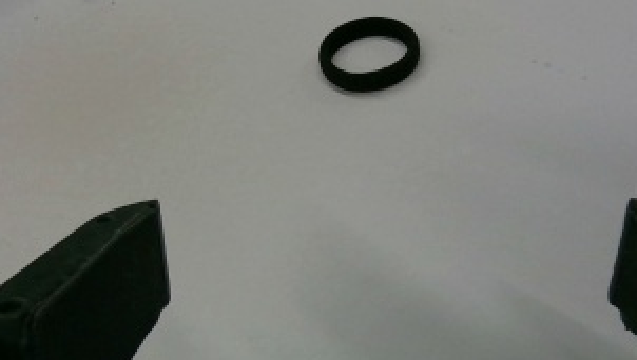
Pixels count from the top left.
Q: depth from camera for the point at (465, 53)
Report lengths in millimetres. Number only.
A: 192
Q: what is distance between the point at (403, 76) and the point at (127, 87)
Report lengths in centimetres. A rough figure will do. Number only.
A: 14
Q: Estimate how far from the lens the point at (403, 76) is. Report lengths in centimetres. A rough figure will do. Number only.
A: 19
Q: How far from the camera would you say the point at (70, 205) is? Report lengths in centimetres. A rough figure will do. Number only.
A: 19
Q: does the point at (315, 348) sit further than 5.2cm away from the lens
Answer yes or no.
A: Yes.
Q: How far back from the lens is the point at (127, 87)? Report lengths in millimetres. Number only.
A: 241
